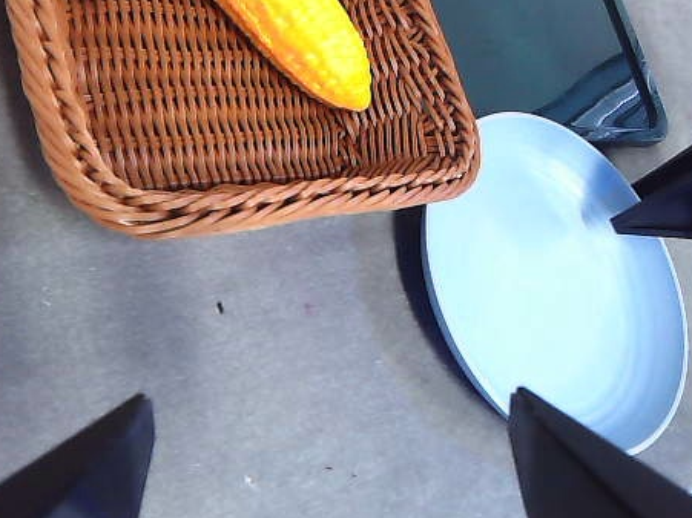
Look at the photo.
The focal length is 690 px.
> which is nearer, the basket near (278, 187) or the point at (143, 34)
The basket near (278, 187) is nearer.
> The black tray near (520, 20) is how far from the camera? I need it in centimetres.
Roughly 49.3 cm from the viewpoint.
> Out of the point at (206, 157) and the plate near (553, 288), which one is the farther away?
It's the plate near (553, 288).
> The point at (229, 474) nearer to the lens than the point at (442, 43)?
Yes
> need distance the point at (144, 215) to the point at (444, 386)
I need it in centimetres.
About 18.8 cm apart.
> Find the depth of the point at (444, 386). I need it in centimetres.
35.3 cm.
